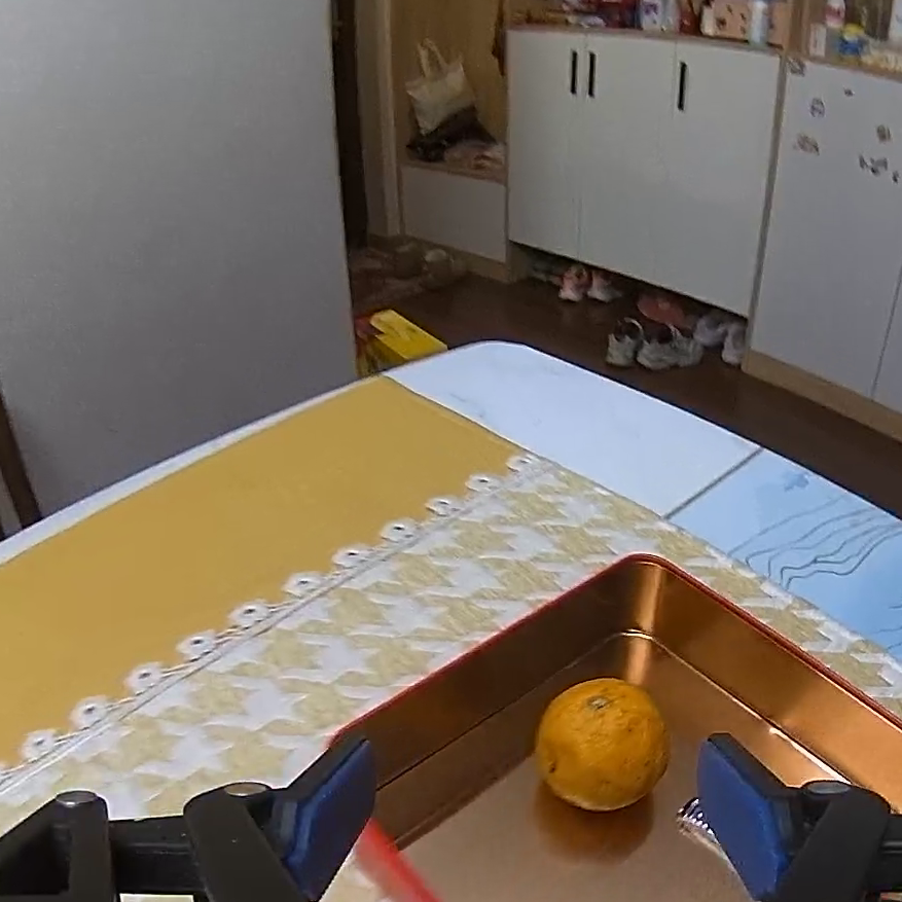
> is a 100 mm opening between the fingers too small for the orange at pixel x=600, y=741? True or false?
false
> Left or right: in which direction does the orange at pixel x=600, y=741 need to move to be horizontally centred, with the camera kept still?
left
